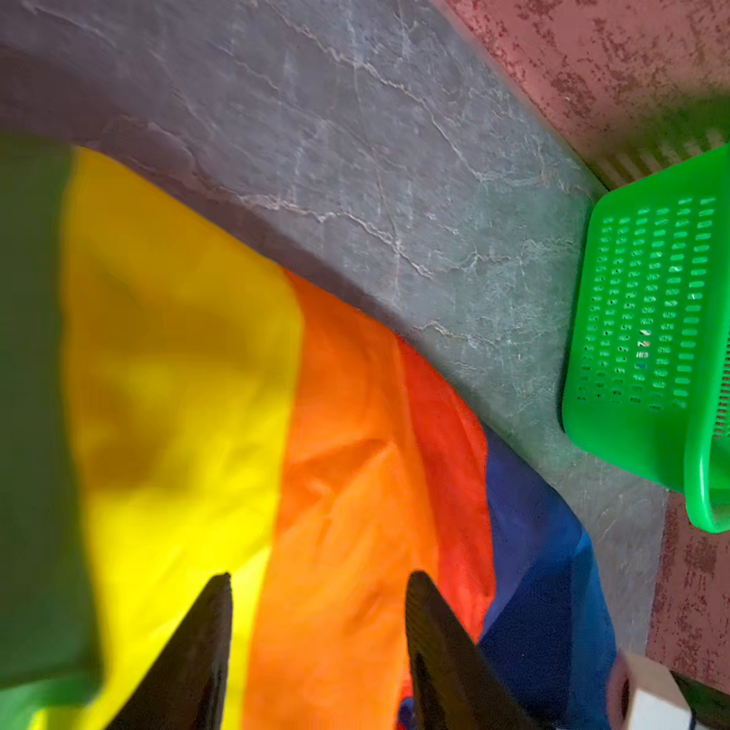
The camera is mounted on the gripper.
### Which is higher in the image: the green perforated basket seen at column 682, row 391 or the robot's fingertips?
The green perforated basket seen at column 682, row 391

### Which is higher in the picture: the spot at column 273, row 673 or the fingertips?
The fingertips

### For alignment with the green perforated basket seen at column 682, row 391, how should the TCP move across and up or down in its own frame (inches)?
Right by 8.9 in, down by 1.6 in

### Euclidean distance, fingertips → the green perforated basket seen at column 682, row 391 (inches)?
Approx. 10.9 in

